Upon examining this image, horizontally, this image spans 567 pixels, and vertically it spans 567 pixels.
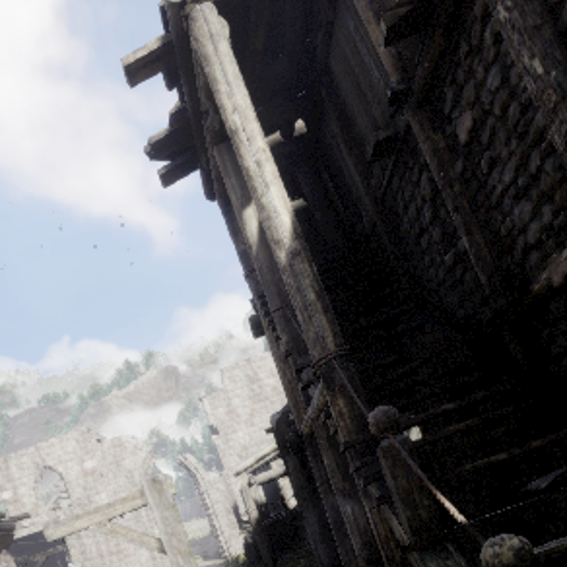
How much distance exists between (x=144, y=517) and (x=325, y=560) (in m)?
24.8

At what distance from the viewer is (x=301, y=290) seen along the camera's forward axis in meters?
7.41

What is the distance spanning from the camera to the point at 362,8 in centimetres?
887

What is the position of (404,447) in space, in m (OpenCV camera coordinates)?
(1.07, 1.46, 5.34)

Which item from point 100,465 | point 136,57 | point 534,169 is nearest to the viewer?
point 534,169

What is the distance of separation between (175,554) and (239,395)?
31.7 m

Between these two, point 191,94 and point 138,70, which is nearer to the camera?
point 138,70

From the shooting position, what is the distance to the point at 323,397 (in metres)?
7.39

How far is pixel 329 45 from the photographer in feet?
35.3

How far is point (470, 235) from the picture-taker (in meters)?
7.53

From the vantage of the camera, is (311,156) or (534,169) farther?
(311,156)

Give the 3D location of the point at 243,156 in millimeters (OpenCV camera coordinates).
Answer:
(-512, -1486, 8205)

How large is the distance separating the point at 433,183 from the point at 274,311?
9.85 feet

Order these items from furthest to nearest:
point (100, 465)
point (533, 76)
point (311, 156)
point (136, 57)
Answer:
point (100, 465) → point (311, 156) → point (136, 57) → point (533, 76)

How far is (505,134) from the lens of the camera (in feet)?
21.3

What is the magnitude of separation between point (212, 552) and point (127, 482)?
7.87 metres

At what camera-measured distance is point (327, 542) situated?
13227 millimetres

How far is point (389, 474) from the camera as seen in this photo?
208 inches

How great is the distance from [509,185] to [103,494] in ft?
111

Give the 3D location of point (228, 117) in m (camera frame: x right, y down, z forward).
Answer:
(-0.72, -1.99, 8.44)

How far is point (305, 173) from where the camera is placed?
13.3 m

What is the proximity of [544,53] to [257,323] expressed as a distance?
8.96 meters

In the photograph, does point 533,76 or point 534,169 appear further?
point 534,169
